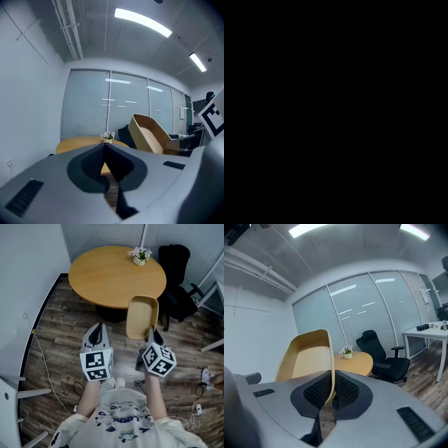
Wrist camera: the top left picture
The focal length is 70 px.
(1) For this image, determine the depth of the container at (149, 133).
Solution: 22.8 cm
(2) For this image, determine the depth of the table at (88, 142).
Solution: 90.6 cm
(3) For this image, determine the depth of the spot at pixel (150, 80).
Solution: 176.1 cm
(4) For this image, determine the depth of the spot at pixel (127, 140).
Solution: 121.7 cm
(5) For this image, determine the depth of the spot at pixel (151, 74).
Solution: 178.9 cm
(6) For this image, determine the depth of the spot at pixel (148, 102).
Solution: 167.6 cm
